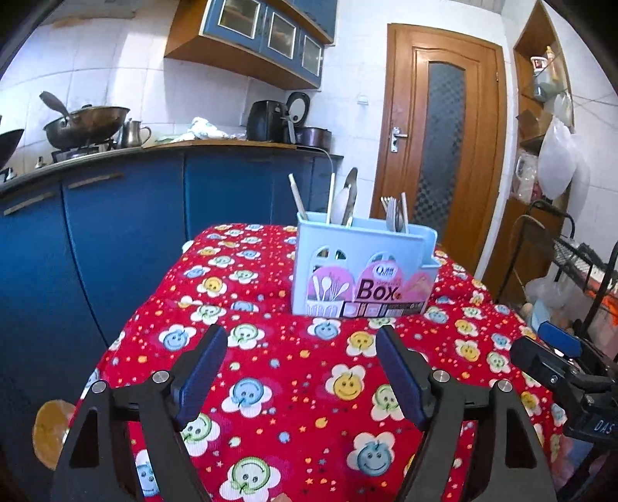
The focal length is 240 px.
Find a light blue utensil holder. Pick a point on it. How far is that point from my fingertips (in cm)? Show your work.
Where the fingertips would meet: at (303, 326), depth ≈ 13.1 cm
Light blue utensil holder: at (363, 269), depth ≈ 25.8 cm
Forward = object depth - fingertip depth = 25.8 - 13.1 = 12.7 cm
Right of the fingertips ≈ 6.6 cm
Down from the fingertips ≈ -3.0 cm
Distance = sqrt(forward^2 + right^2 + down^2) = sqrt(12.7^2 + 6.6^2 + (-3.0)^2) = 14.6 cm
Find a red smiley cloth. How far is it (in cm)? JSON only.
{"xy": [301, 415], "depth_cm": 16.0}
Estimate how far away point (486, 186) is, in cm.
115.9
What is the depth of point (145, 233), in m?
0.569
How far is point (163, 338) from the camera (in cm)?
21.1
